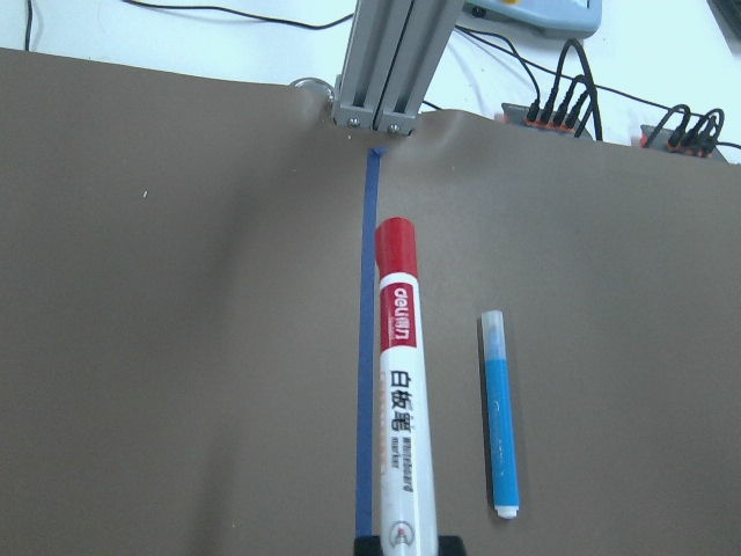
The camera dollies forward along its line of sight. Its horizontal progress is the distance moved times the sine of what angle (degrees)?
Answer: Roughly 26°.
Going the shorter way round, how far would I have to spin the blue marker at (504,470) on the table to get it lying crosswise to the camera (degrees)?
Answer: Roughly 89°.
